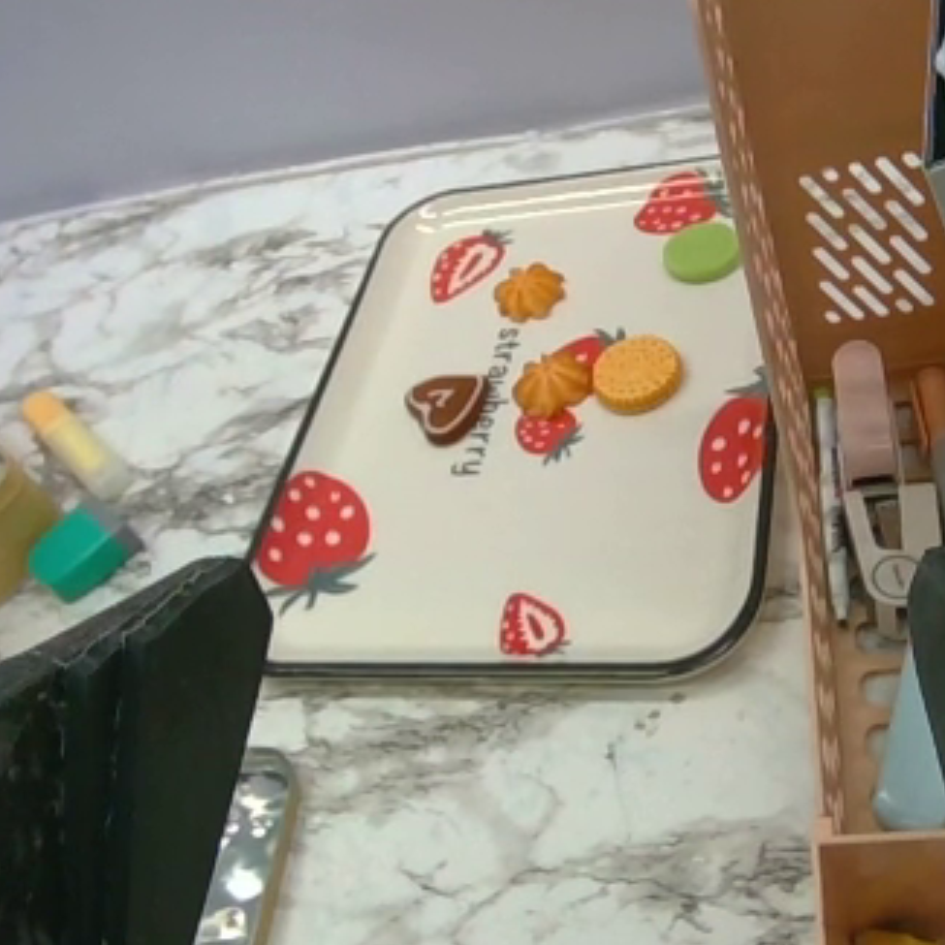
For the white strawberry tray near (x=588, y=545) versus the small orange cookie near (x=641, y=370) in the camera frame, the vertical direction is down.
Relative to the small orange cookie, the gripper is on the left.
